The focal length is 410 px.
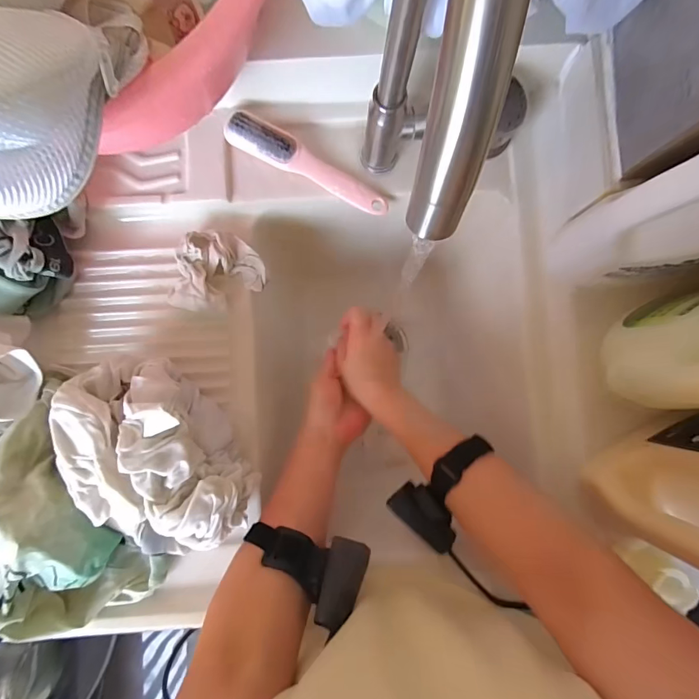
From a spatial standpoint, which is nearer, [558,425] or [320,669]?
[320,669]

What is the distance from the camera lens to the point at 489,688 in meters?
0.238

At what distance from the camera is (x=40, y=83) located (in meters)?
0.189

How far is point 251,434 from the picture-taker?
43.3cm

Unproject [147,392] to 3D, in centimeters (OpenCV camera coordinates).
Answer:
(-17.5, 3.8, 35.1)

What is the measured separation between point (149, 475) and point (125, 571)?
142 millimetres

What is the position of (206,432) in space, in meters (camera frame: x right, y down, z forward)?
(-0.138, 0.081, 0.389)

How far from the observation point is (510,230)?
0.466 m

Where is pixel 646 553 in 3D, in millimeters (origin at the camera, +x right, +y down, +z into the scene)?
(274, 189, 381)

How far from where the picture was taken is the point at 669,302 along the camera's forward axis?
0.372 m

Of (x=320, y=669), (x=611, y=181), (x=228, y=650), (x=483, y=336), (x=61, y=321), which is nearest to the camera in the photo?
(x=320, y=669)

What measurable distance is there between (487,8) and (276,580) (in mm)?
371

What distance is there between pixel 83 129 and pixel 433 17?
240mm

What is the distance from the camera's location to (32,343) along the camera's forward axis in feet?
1.386

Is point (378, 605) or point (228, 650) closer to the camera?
point (228, 650)

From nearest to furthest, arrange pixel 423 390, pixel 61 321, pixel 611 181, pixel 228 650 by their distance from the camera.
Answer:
1. pixel 228 650
2. pixel 611 181
3. pixel 61 321
4. pixel 423 390

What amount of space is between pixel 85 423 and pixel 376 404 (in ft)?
0.896

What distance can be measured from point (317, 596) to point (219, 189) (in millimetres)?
409

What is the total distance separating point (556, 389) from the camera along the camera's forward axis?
45.5 cm

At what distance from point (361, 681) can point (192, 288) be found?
1.185ft

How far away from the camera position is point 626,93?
37.1cm

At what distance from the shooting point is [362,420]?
0.469 m

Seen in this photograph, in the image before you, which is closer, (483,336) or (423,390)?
(483,336)
